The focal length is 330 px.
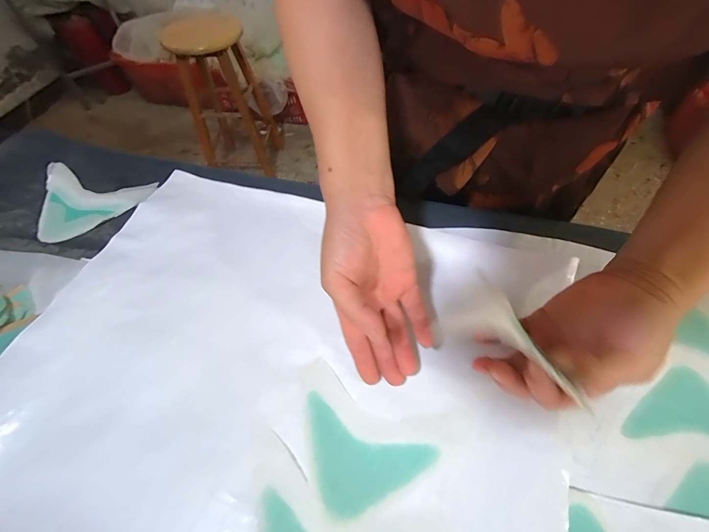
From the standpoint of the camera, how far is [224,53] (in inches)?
44.78

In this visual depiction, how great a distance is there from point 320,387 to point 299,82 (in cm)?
27.7

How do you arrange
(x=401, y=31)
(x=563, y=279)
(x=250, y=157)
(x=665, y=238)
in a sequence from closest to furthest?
(x=665, y=238), (x=401, y=31), (x=563, y=279), (x=250, y=157)

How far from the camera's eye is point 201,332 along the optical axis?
33.6 cm

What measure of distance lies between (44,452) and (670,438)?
534 millimetres

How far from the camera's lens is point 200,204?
0.422 metres

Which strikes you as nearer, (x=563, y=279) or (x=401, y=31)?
(x=401, y=31)

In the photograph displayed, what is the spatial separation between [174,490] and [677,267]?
42.1cm

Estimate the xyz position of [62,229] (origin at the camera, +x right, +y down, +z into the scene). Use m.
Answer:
(-0.391, -0.048, 0.437)

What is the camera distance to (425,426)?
28.9 cm

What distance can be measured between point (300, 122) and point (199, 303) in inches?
66.59

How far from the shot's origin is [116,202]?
1.520ft

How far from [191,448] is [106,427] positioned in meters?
0.083

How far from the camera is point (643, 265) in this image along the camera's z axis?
0.253 m

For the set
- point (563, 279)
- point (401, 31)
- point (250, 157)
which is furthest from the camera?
point (250, 157)

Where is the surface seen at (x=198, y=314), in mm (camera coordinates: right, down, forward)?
(-166, 51, 348)

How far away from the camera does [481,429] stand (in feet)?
0.928

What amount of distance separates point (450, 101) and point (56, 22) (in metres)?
2.590

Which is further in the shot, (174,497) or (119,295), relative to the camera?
(119,295)

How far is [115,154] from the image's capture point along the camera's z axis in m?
0.498

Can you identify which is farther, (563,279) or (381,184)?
(563,279)

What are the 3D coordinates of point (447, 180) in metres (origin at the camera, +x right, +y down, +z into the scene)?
(0.112, -0.103, 0.392)

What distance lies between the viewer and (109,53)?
2100mm
